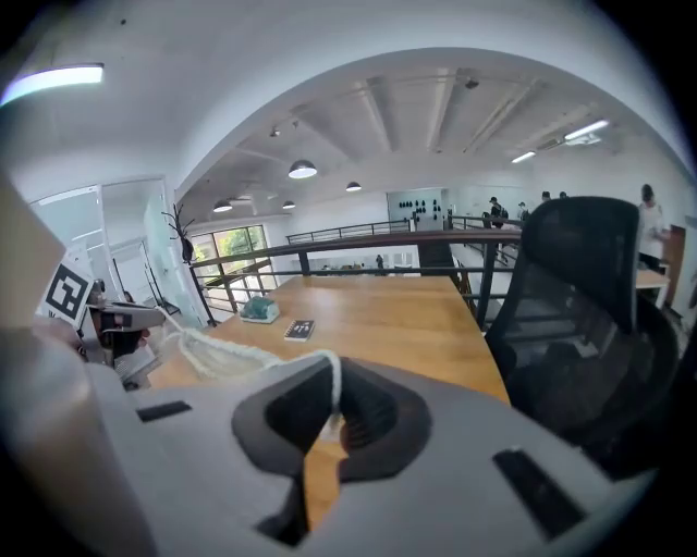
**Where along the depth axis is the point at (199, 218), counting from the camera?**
4012 millimetres

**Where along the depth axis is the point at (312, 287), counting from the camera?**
929 millimetres

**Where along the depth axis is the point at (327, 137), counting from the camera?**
3700 millimetres

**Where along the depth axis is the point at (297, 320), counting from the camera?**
598 millimetres

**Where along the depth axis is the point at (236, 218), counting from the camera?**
5247 millimetres

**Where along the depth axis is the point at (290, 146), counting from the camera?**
3749 millimetres

